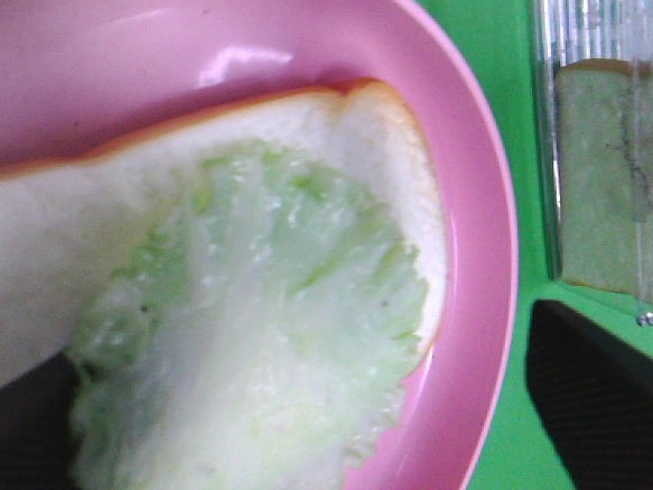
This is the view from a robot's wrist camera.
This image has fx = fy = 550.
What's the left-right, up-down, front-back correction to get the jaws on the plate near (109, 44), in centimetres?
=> 5.1 left / 6.0 up / 2.7 forward
